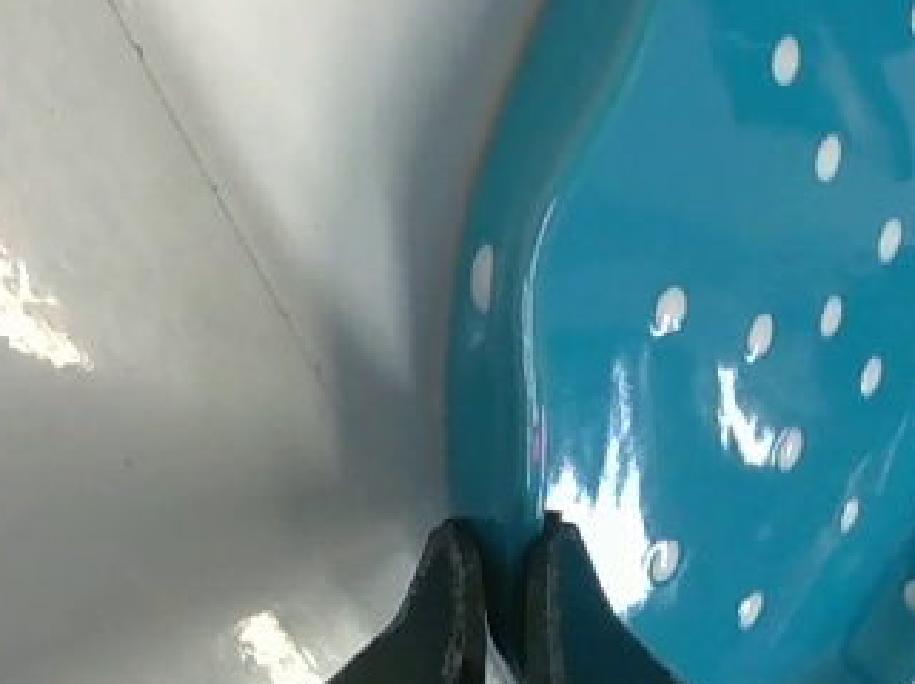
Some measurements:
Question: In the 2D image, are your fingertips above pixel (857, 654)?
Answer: Yes.

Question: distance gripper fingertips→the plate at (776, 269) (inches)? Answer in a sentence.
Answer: It measures 3.0 inches.

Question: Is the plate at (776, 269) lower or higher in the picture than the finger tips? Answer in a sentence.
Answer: In the picture, the plate at (776, 269) appears higher than the finger tips.

